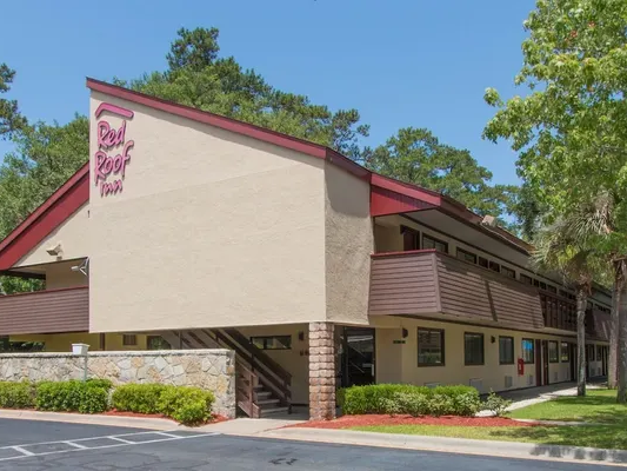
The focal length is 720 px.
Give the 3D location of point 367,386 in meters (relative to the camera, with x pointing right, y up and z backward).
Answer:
(1.35, -3.77, -17.97)

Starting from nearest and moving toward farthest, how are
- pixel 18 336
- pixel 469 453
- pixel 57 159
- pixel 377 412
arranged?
pixel 469 453, pixel 377 412, pixel 18 336, pixel 57 159

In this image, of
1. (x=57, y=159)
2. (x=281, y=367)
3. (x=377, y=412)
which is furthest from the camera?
(x=57, y=159)

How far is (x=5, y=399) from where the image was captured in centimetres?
2118

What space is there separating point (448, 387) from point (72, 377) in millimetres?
10771

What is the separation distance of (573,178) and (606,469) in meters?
5.01

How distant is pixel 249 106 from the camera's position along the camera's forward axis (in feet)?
147

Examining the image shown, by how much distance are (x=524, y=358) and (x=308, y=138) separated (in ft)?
63.5

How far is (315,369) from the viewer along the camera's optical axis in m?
17.5

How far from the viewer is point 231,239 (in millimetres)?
19274

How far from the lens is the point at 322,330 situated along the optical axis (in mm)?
17382

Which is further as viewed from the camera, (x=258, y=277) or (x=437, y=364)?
(x=437, y=364)

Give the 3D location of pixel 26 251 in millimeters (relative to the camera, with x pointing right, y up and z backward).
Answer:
(-10779, -596, -26833)

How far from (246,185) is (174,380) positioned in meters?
5.49

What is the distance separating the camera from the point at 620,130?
40.1 ft

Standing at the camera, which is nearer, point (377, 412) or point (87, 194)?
point (377, 412)

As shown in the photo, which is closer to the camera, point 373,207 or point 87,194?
point 373,207

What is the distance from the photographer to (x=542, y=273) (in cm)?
3108

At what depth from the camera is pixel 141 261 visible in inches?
838

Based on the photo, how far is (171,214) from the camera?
67.9 ft

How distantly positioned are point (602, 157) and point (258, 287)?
9210 mm

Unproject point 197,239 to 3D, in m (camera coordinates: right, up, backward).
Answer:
(-3.25, -0.11, -20.00)

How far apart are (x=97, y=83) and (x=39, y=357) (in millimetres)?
8843
